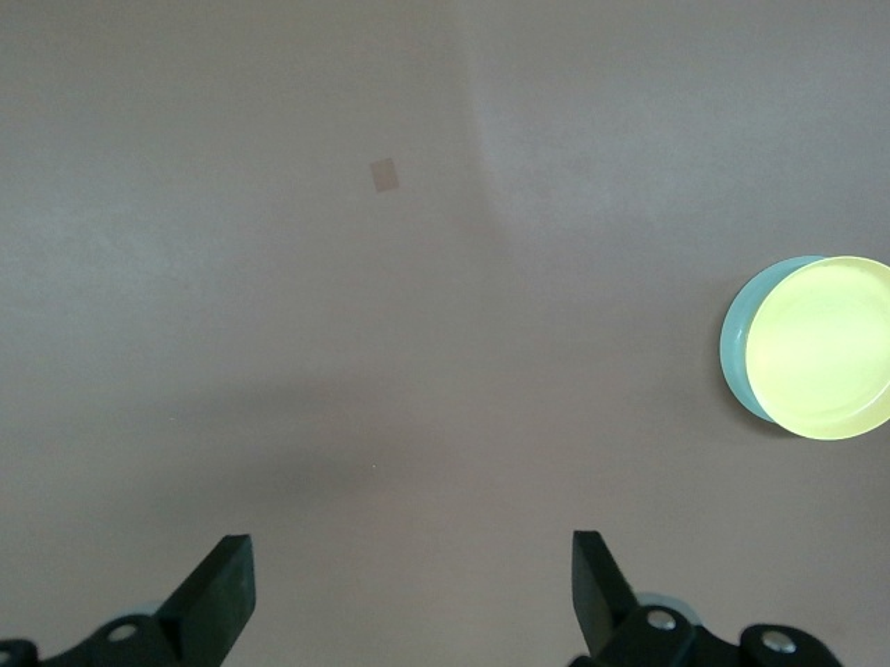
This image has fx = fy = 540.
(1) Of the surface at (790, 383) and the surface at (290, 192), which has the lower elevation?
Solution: the surface at (290, 192)
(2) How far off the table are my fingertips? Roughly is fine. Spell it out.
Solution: forty centimetres
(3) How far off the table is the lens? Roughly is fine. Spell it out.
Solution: fifty-six centimetres
